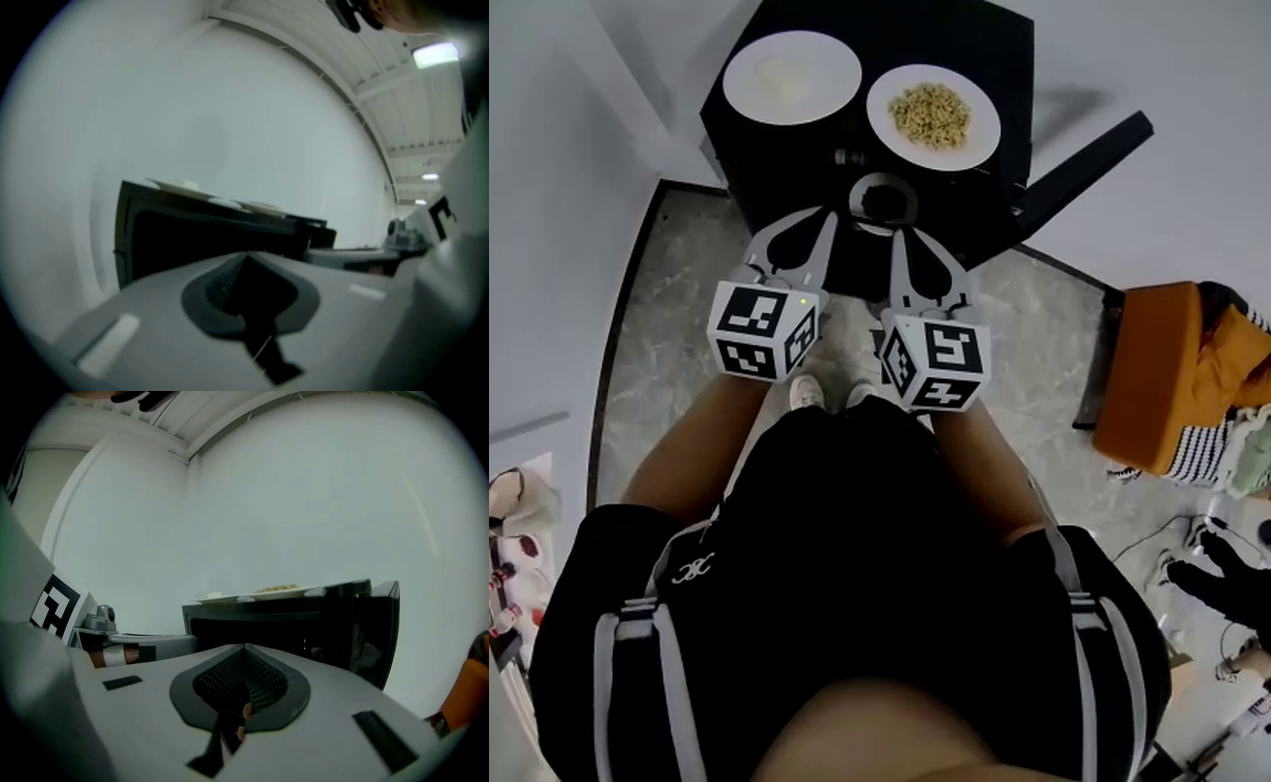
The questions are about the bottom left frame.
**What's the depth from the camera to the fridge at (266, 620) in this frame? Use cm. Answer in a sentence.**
The fridge at (266, 620) sits 16.3 cm from the camera.

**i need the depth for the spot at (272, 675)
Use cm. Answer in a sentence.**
In camera coordinates, the spot at (272, 675) has a depth of 6.7 cm.

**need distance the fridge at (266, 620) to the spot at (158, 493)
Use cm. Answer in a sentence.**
Measured point to point, the fridge at (266, 620) and the spot at (158, 493) are 118.5 cm apart.

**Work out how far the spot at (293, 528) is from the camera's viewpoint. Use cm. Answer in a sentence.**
Along the camera's viewing axis, the spot at (293, 528) is 45.9 cm out.

